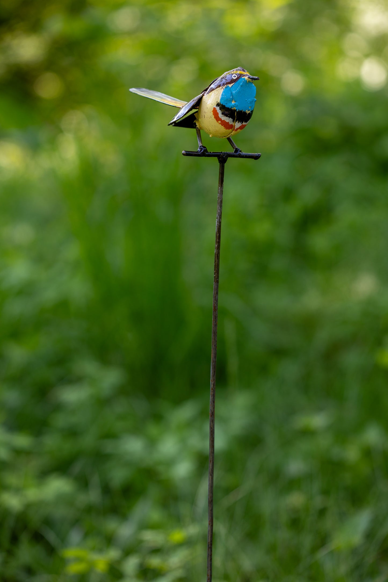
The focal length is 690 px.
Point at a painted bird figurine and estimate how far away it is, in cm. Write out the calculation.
Pixel: (214, 106)
Opposite edges: (133, 92), (254, 100)
Span in pixels = sqrt((254 - 133)**2 + (100 - 92)**2) = 121 px
Physical span ~ 18.0 cm
Depth = focal length * physical span / span in pixels = 690 * 18.0 / 121 = 102.6 cm
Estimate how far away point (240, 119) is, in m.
1.024
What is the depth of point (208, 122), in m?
1.023
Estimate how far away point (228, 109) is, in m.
1.007
